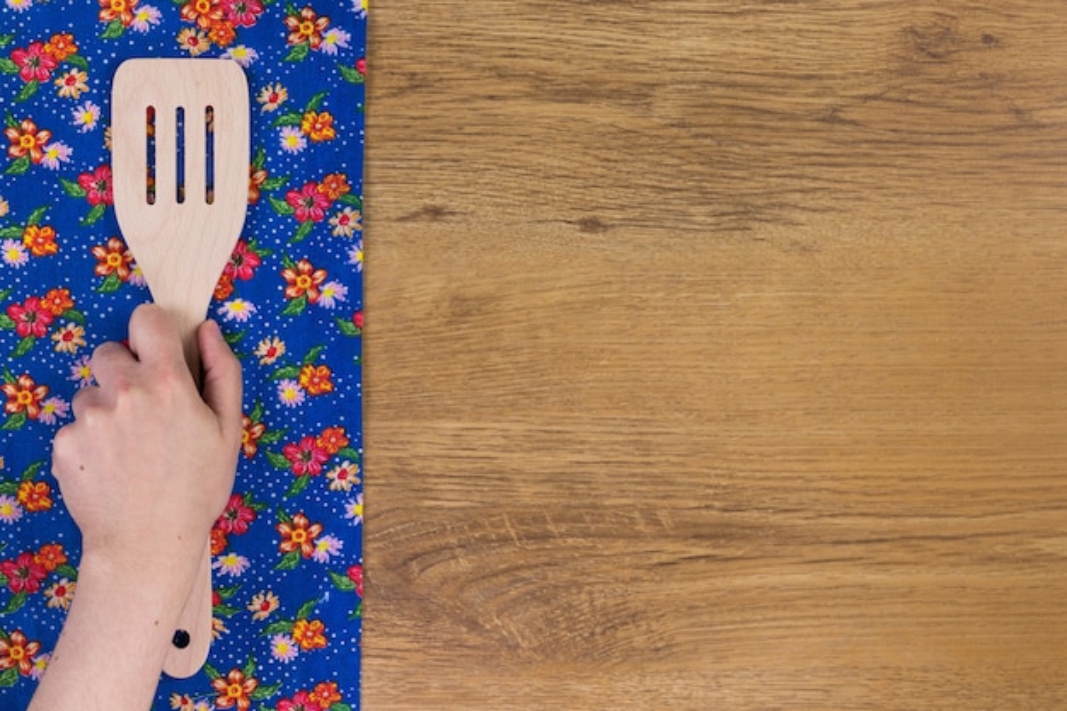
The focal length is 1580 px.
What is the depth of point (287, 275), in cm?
78.4
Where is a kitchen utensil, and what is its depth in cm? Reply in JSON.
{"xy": [183, 222], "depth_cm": 77.1}
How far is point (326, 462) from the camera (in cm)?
78.6
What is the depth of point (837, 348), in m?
0.792
